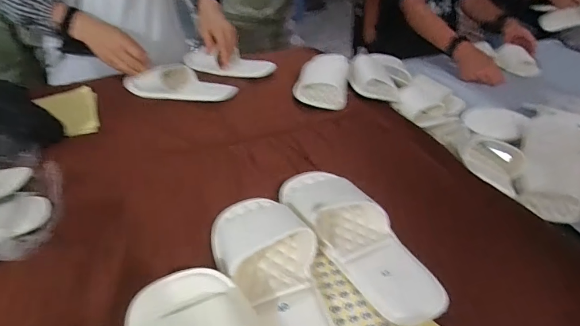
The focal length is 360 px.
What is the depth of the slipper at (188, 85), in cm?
76.3
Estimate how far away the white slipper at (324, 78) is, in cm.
78.1
